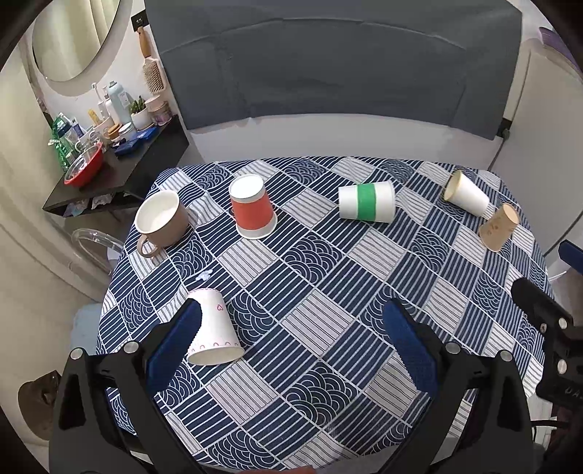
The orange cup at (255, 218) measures 5.8 cm across.
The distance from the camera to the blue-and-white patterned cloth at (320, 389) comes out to 24.0 cm.
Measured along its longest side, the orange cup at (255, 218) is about 10.7 cm.
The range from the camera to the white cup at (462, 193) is 34.1 cm.
